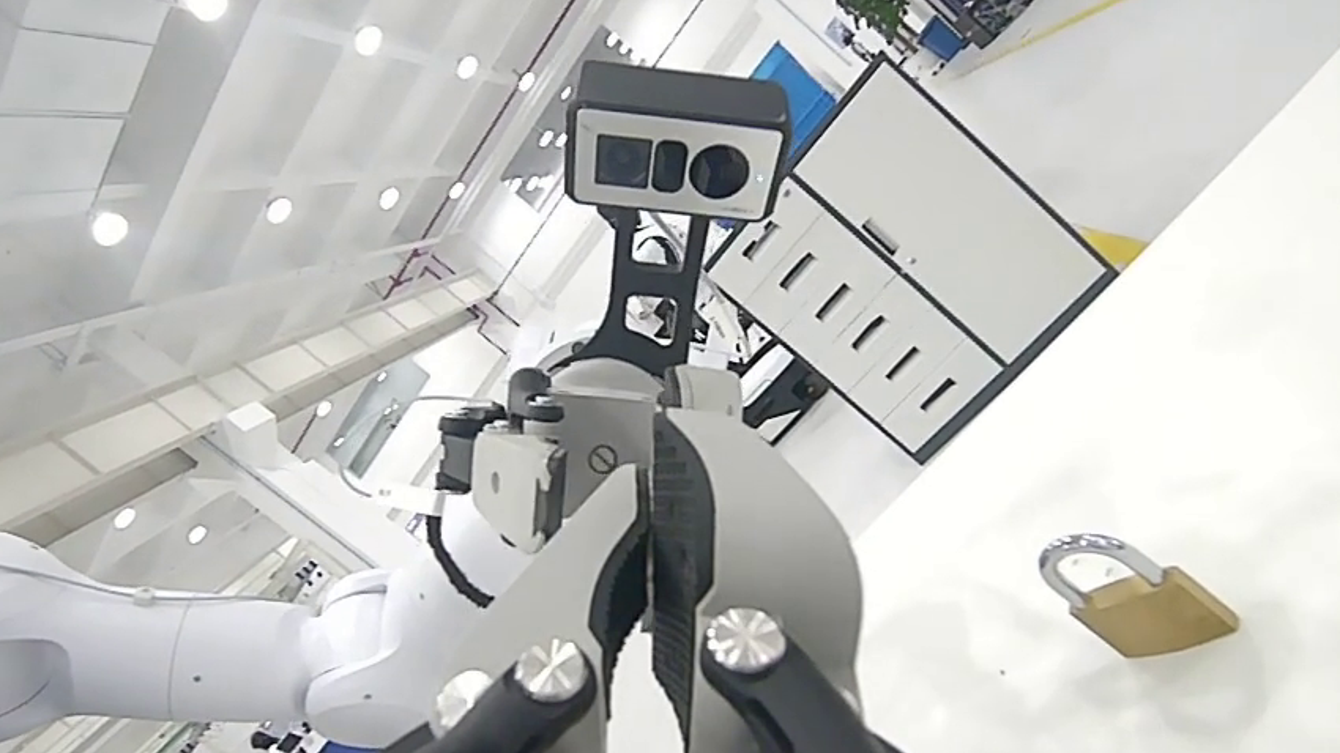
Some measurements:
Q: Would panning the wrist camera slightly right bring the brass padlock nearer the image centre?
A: Yes.
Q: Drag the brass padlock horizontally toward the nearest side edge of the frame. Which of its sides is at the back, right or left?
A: Left.
